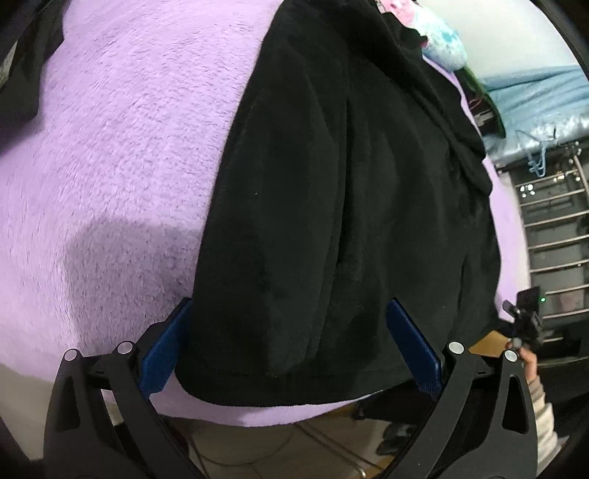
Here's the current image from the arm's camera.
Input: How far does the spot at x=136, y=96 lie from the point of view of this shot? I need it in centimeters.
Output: about 7.8 centimetres
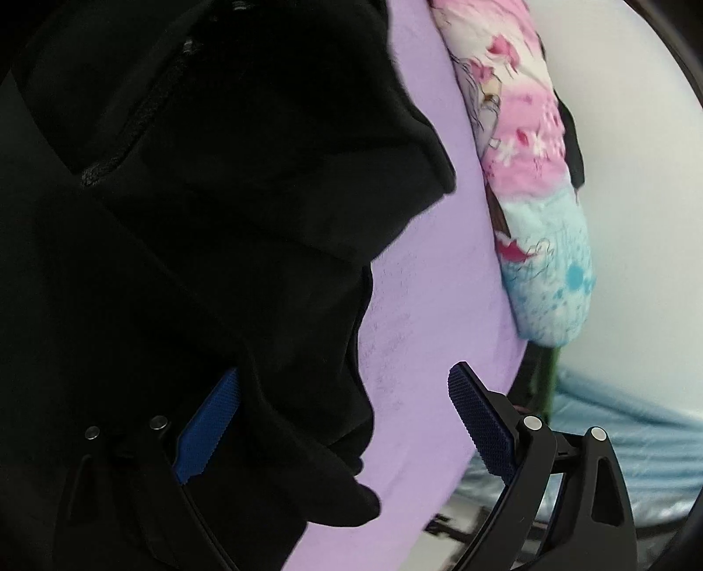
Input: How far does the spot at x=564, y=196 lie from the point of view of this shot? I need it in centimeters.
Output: about 38.7 centimetres
